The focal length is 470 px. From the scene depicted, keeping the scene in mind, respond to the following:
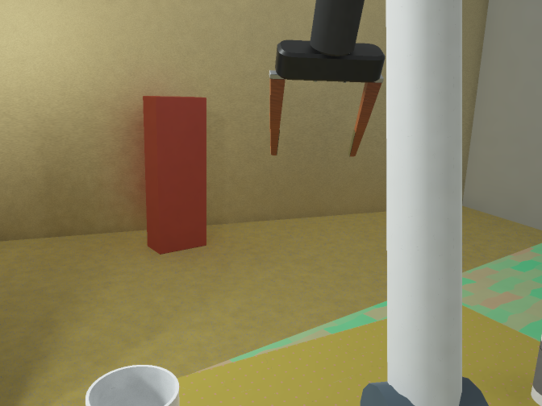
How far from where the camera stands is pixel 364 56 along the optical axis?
1.687ft

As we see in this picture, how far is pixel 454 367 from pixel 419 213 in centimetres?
10.9

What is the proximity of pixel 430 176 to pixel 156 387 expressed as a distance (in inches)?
14.30

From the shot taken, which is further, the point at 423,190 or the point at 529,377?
the point at 529,377

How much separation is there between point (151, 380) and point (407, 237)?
12.89 inches

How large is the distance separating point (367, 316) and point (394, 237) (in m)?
0.575

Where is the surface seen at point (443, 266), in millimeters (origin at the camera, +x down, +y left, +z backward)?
(43, -116, -316)

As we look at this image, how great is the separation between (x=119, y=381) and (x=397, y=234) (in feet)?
1.108

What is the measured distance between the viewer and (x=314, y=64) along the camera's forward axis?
0.512 meters

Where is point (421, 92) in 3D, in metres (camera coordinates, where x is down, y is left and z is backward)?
(-0.074, -0.101, -0.315)

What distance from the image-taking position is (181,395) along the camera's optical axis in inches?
24.60

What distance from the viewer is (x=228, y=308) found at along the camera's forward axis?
7.675ft

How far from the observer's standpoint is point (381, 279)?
108.83 inches

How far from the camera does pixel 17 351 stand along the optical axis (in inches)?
74.57

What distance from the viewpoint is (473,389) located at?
337 millimetres

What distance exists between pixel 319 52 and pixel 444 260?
28.7 cm

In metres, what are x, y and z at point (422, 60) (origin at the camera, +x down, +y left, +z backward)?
(-0.095, -0.101, -0.314)

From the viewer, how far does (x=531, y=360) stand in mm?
741

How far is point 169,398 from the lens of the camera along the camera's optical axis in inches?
19.27
